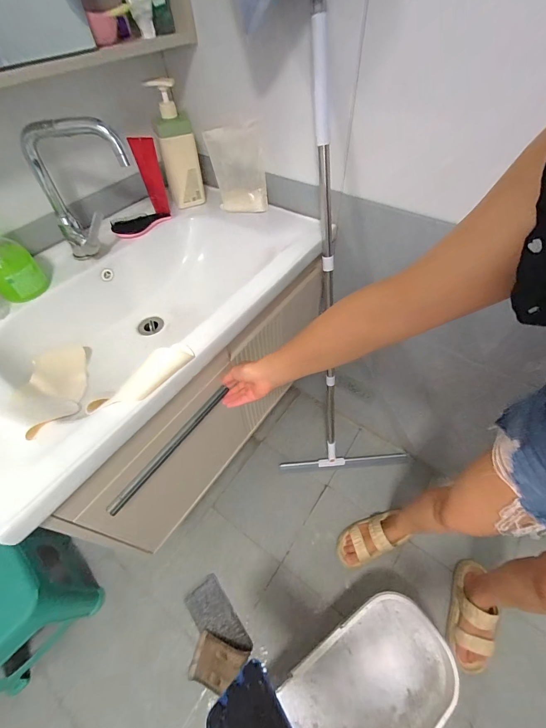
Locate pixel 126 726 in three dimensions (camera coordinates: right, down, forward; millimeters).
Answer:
(-359, 890, 769)

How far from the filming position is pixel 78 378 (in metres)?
0.579

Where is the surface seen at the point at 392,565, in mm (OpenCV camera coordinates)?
(367, 617, 961)

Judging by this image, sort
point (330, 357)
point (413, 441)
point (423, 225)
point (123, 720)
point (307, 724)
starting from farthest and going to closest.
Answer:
point (413, 441) > point (123, 720) > point (307, 724) > point (423, 225) > point (330, 357)

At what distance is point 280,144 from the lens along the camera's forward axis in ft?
2.272

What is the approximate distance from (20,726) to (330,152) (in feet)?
4.841

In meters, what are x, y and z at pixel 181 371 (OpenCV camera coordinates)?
(-0.142, 0.012, 0.483)

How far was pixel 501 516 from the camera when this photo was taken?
53.9 cm

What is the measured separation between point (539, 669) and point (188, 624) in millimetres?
923

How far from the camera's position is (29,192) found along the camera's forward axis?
1.957 feet

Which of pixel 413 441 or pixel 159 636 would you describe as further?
pixel 413 441

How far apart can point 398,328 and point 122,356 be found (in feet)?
1.974

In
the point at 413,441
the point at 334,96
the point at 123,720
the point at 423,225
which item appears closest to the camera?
the point at 334,96

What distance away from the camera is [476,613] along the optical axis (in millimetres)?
817

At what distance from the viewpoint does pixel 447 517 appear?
640mm

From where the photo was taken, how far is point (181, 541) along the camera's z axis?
98.2 cm

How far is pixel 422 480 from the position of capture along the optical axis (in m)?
1.088

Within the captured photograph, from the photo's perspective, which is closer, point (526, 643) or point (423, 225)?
point (423, 225)

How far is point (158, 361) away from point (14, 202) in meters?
0.466

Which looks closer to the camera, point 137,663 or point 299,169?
point 299,169

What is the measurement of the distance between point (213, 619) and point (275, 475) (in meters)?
0.438

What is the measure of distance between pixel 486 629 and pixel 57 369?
1175 millimetres

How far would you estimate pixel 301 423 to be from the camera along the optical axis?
1.182 meters
